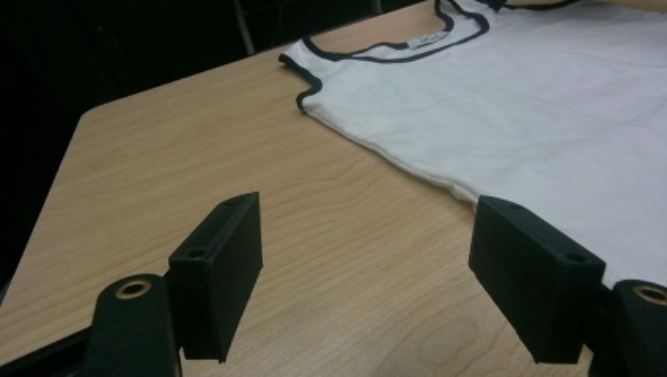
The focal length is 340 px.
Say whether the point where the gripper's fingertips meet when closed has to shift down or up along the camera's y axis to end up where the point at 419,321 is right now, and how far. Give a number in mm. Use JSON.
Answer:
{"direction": "down", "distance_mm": 45}

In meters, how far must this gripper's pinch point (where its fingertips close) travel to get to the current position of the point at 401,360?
0.06

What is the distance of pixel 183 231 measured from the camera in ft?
0.68

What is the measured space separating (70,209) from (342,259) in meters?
0.22

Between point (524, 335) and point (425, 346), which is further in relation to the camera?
point (425, 346)

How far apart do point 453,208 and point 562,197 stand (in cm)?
5.2

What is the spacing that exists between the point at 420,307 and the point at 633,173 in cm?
13.3

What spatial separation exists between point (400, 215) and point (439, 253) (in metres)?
0.03

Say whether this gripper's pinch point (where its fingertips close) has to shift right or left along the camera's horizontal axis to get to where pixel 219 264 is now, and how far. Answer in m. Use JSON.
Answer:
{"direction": "left", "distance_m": 0.033}

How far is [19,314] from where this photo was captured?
178 mm

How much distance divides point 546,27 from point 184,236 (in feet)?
1.32

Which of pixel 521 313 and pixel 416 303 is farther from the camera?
pixel 416 303

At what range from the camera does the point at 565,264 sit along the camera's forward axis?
0.06 metres

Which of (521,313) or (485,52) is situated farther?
(485,52)

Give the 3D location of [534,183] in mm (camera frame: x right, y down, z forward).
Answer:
(107, -3, 181)

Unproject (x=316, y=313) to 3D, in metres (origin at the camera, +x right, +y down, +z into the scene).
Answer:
(-0.007, 0.053, 0.146)

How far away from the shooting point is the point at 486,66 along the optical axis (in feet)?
1.01

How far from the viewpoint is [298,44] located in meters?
0.43

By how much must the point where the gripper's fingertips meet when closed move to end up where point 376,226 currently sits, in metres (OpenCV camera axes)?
(0.013, 0.013, 0.067)

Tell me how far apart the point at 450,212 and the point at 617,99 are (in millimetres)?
155

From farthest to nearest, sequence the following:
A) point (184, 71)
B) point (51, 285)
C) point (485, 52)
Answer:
point (184, 71), point (485, 52), point (51, 285)

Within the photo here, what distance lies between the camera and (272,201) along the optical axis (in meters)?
0.21

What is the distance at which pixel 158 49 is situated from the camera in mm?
1606

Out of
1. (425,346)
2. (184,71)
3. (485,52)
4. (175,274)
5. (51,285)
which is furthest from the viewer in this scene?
(184,71)

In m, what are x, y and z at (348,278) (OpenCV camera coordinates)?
(0.007, 0.041, 0.157)

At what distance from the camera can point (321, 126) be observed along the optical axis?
0.28m

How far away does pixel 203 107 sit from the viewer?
0.37 meters
